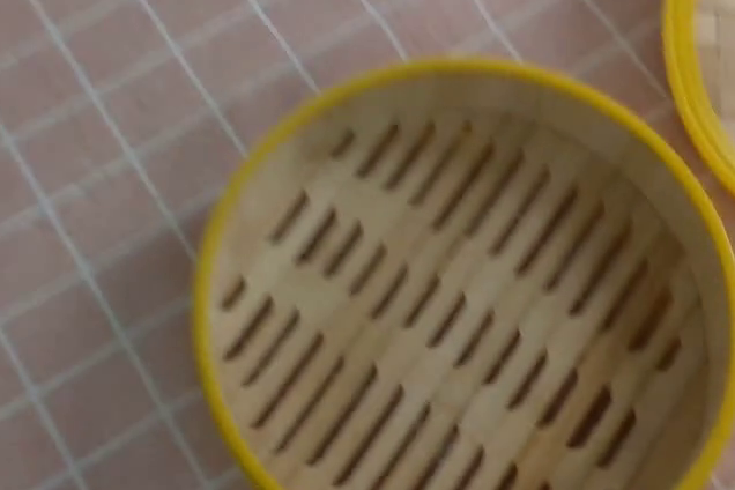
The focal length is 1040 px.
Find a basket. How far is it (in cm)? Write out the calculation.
Pixel: (467, 297)
Edges: (246, 472), (692, 176)
Size in the image = √((692 - 246)² + (472 - 176)²) = 535 px
True size ≈ 21.9 cm
Depth = focal length · true size / size in the image = 1040 · 21.9 / 535 = 42.6 cm
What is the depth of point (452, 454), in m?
0.437
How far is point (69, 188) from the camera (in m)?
0.509
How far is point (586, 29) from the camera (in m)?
0.522
